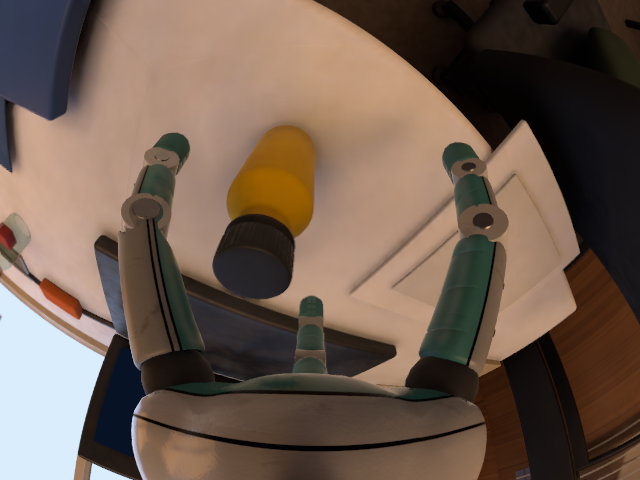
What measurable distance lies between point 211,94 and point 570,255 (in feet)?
1.636

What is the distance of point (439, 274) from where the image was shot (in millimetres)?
253

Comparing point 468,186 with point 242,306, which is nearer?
point 468,186

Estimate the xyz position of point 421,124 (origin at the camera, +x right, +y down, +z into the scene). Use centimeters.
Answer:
(7.6, -8.6, 16.1)

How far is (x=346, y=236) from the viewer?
9.19 inches

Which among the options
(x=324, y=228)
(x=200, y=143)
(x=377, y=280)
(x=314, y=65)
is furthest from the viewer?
(x=377, y=280)

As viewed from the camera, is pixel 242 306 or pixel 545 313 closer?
pixel 242 306

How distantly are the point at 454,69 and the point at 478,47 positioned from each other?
407 mm

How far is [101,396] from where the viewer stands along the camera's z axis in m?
0.267

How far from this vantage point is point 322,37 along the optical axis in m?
0.123

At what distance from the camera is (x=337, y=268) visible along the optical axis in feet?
0.861

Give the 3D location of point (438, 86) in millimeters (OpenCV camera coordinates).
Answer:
(433, -561, 717)

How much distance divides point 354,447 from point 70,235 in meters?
0.420

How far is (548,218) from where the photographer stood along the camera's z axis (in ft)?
0.670

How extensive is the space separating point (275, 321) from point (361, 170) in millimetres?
213

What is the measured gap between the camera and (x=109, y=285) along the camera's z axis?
25.8cm

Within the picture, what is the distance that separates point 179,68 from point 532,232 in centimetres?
37.3

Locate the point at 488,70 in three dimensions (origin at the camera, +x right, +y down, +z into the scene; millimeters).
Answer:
(245, -247, 243)

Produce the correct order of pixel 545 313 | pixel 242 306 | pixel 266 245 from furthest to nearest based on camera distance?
1. pixel 545 313
2. pixel 242 306
3. pixel 266 245

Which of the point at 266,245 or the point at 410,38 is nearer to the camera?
the point at 266,245

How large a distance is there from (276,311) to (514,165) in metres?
0.316

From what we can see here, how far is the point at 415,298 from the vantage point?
0.281 metres

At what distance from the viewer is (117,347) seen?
13.83 inches
